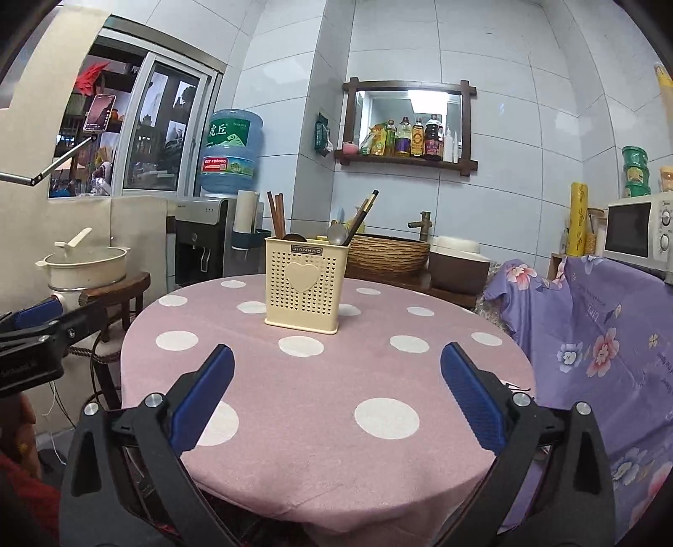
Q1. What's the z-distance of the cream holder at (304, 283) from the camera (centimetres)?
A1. Roughly 43.1 cm from the viewpoint.

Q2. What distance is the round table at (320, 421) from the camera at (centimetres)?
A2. Its depth is about 23.0 cm.

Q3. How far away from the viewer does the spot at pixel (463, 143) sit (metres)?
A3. Approximately 1.102 m.

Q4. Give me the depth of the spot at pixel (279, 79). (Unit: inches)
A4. 40.6 in or so.

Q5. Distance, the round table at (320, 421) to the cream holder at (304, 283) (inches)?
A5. Estimated: 9.6 in.

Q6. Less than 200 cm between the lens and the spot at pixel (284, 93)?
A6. yes

